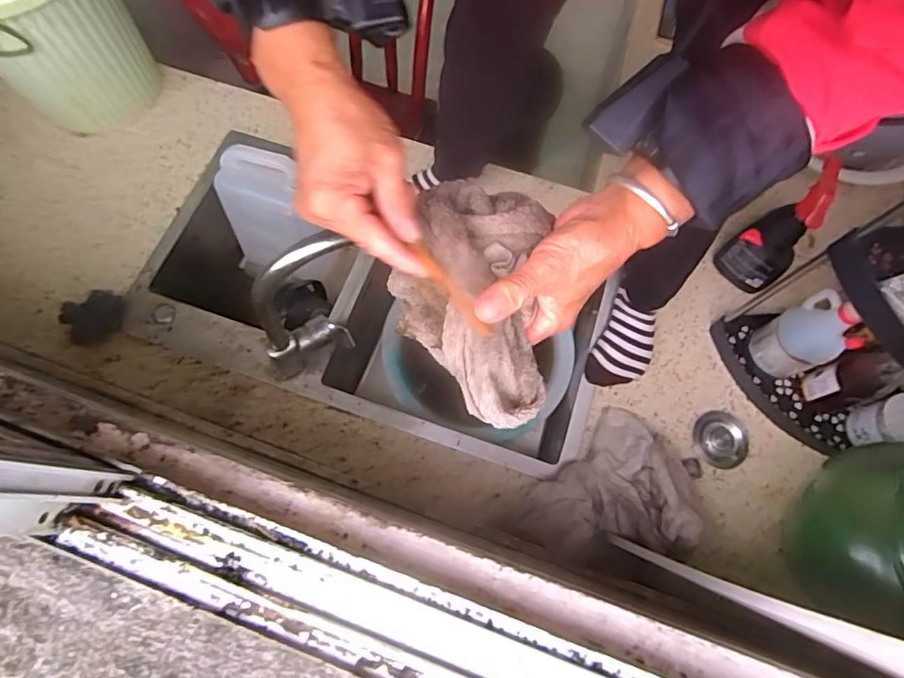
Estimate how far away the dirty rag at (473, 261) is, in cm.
39.3
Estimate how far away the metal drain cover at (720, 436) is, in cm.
82.6
